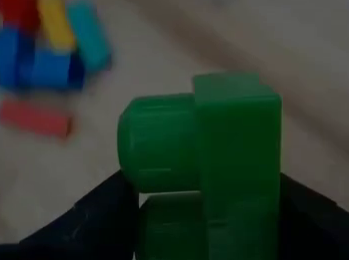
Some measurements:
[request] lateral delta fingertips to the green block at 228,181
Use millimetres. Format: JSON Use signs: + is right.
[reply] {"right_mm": 5}
